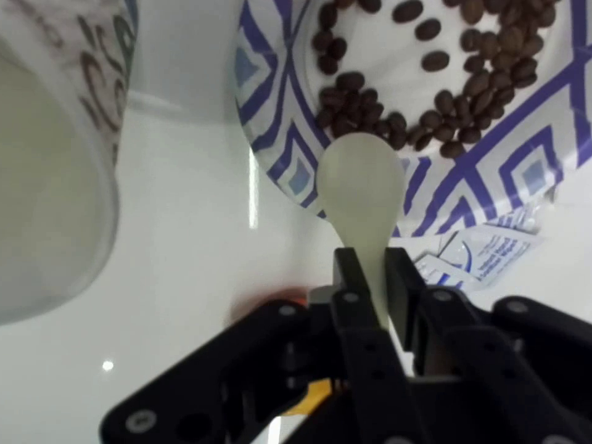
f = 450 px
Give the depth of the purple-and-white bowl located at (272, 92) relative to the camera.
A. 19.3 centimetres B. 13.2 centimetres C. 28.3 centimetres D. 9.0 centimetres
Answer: A.
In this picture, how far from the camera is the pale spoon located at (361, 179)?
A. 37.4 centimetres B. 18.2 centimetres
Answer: B.
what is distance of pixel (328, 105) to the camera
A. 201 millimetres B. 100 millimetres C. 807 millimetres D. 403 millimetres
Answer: A.
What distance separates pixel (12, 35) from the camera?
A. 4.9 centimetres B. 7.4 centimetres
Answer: B.
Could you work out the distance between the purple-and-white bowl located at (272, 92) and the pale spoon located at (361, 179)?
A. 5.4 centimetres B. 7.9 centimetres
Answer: A.
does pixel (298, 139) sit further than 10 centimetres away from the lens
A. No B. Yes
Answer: B.
